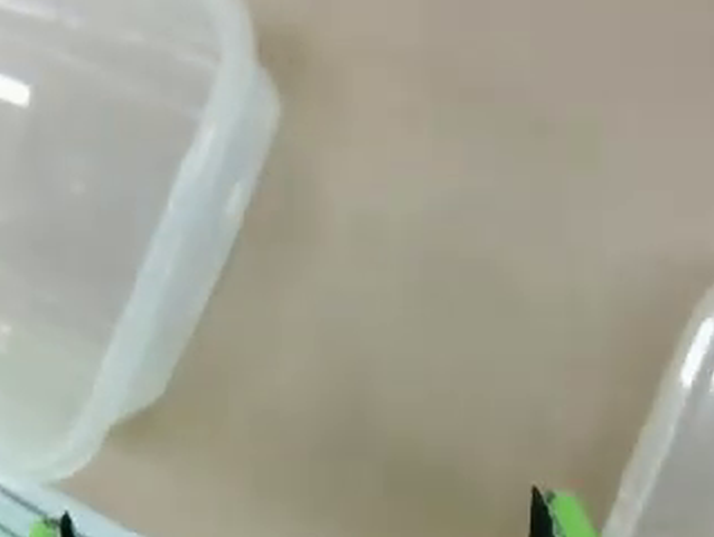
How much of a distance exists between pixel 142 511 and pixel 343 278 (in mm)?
154

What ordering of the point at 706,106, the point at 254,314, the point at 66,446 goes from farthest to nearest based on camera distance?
1. the point at 254,314
2. the point at 706,106
3. the point at 66,446

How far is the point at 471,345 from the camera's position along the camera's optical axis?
0.345 metres

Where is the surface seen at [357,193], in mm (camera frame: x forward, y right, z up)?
(360, 0, 33)

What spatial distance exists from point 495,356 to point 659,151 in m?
0.113

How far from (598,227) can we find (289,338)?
0.474ft

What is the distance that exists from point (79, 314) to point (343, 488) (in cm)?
15.8

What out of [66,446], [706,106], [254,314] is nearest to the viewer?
[66,446]

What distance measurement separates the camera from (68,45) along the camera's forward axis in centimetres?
40.0

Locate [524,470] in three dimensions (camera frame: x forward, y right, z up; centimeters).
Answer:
(33.7, 7.3, -8.5)

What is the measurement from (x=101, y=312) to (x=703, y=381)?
0.282 meters

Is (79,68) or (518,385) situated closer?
(518,385)

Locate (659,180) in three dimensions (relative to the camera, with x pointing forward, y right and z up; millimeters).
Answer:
(328, 128, 39)

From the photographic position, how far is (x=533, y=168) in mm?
342

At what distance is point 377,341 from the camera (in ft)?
1.165

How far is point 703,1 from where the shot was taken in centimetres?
32.5

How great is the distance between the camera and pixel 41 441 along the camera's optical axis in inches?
12.05

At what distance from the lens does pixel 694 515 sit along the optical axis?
31.8 cm

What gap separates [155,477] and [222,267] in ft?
0.356

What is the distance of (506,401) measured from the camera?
340 mm

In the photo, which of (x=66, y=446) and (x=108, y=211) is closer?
(x=66, y=446)

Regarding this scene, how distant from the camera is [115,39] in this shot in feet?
1.289

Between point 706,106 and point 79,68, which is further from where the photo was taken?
point 79,68
